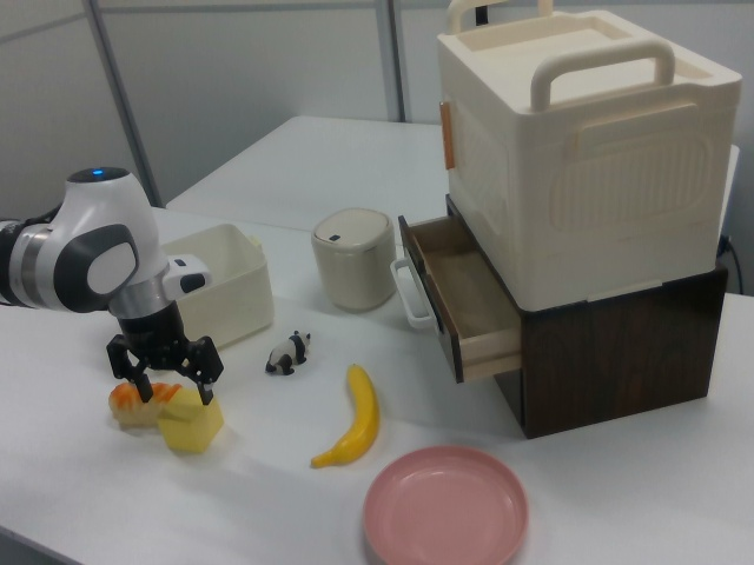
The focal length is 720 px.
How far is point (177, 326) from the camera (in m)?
0.93
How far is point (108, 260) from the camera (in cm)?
77.7
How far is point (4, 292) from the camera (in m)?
0.78
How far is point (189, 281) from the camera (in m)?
0.91
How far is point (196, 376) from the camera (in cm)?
95.6
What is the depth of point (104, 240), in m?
0.78
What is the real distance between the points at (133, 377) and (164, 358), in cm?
7.5
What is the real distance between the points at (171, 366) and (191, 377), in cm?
3.0
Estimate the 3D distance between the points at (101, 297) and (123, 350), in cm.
20.8
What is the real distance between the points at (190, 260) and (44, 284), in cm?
21.1
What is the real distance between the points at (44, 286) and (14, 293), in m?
0.05
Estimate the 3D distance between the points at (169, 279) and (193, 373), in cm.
14.4
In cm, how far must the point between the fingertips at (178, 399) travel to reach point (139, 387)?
5.5
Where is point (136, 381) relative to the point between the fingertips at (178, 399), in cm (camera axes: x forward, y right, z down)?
-2.1, -5.3, -2.8
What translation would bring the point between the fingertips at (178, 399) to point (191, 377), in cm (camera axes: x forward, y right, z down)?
-4.7, 3.0, -3.8
